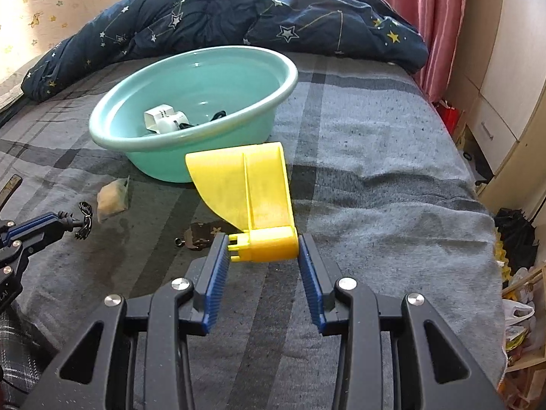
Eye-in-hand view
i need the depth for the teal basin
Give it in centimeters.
17.2 cm.

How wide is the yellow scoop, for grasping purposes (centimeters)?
4.6 cm.

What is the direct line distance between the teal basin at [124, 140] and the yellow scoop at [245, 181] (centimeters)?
12.0 cm.

